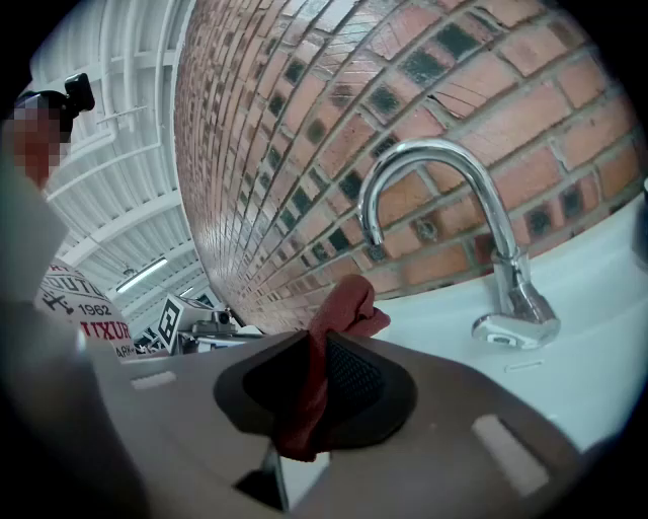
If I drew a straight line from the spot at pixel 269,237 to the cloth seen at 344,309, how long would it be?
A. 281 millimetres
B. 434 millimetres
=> B.
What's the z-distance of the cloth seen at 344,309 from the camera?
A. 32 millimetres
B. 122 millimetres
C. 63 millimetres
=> B.
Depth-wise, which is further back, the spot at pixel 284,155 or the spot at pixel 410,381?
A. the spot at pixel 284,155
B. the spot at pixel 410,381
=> A.
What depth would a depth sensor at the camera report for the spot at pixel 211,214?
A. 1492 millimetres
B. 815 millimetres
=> B.
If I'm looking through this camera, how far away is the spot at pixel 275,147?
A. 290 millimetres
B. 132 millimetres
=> A.
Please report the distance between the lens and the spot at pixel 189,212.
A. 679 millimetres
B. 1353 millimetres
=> B.
